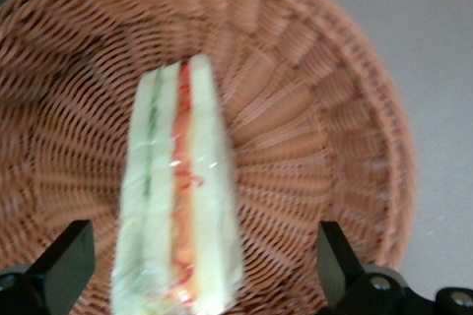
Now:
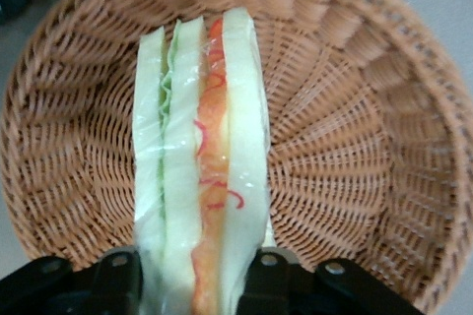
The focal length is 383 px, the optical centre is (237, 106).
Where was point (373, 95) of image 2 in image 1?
[321, 113]
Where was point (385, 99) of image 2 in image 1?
[332, 118]
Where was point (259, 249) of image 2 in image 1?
moved
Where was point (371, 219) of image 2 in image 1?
[309, 234]
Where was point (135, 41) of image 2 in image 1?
[101, 35]
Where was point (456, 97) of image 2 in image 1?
[393, 113]
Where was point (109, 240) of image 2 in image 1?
[40, 240]
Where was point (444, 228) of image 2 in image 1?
[376, 240]
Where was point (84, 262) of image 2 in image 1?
[8, 260]
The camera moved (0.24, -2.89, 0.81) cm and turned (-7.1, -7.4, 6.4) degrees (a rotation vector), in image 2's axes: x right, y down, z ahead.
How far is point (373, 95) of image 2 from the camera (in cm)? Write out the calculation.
Same point in image 1: (321, 113)
Lens distortion: small
Corrected for the turn = (321, 113) rotated by (7.1, 7.4, -6.4) degrees = (373, 52)
Shift in y = 52 - 95 = -43 px
Pixels from centre = 52 - 106 = -54 px
Depth = (focal length * move down - pixels from centre * move ahead) / shift = (383 * (-2.89) - (-54) * 0.81) / (-43) = (-1106.87 - (-43.74)) / (-43) = -1063.13 / (-43) = 24.7 cm
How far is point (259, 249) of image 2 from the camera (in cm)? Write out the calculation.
Same point in image 1: it moved, so can't triangulate
Depth by eye: about 12.6 cm
